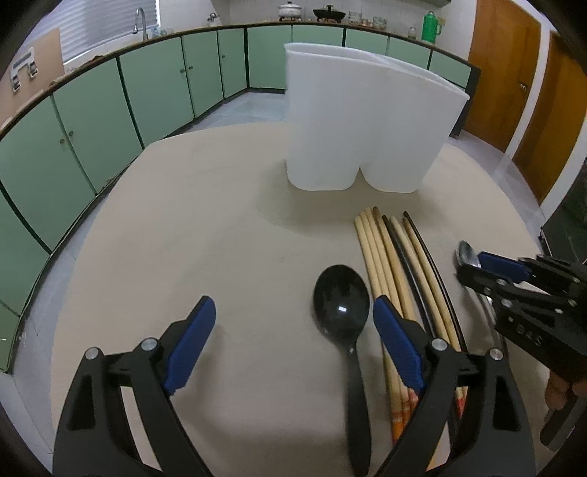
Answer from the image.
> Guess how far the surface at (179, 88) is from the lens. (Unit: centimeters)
About 112.0 cm.
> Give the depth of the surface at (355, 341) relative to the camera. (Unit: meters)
About 0.114 m.
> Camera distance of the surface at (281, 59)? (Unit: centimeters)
Around 158.5 cm.
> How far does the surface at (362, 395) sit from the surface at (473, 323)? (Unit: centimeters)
Approximately 10.6 cm.
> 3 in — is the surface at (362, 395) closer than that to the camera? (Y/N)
N.
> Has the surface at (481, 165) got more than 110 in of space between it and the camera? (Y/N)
N.
